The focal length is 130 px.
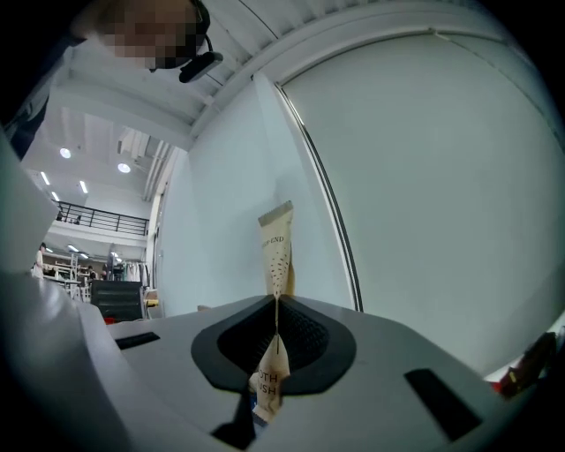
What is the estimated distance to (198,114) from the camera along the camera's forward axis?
1.097 meters

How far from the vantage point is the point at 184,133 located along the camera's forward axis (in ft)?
3.647

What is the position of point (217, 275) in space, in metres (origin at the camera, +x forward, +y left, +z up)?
(0.561, 0.299, -0.225)

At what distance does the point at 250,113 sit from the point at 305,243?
858 mm

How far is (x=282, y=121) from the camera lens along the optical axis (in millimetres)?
447

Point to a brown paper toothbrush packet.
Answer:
(275, 244)

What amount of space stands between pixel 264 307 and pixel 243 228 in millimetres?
443

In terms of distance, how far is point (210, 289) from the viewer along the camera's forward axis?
586 mm

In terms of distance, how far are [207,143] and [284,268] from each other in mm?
1314

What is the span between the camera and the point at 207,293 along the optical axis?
1.972ft

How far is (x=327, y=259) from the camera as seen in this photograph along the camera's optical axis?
0.897 ft

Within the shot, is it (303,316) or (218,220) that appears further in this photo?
(218,220)

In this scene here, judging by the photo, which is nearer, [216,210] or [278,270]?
[278,270]

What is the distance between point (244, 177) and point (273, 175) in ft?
0.553

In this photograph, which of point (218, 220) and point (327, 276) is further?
point (218, 220)

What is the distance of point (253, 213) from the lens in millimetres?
484

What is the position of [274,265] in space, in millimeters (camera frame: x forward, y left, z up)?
(124, 7, -36)

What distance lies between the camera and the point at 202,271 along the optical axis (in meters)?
0.651
